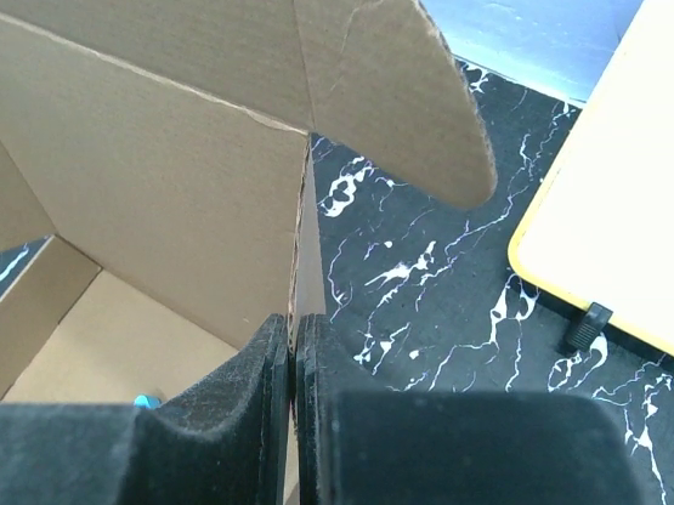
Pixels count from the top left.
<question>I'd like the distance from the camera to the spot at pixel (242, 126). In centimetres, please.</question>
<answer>13.9 centimetres</answer>
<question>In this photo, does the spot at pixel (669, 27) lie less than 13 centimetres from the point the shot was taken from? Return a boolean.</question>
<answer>false</answer>
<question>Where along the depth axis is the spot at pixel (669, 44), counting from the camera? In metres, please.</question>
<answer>0.283 metres</answer>
